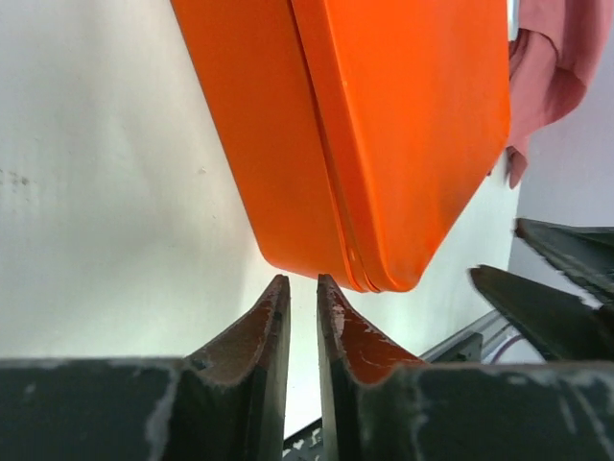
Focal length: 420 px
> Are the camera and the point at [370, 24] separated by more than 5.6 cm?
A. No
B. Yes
B
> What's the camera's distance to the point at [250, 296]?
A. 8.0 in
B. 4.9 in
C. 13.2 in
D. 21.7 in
A
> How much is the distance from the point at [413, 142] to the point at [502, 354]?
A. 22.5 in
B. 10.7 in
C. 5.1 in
A
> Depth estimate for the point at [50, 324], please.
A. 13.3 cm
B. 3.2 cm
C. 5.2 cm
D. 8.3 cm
A
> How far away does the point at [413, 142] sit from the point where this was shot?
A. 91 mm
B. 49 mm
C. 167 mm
C
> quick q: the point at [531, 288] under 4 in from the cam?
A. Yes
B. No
B
